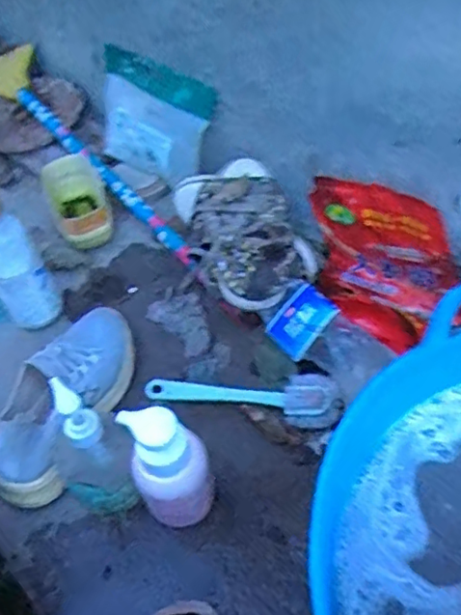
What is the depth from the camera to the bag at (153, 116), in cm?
87.3
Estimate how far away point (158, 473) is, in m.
0.52
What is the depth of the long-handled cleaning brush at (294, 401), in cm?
65.4
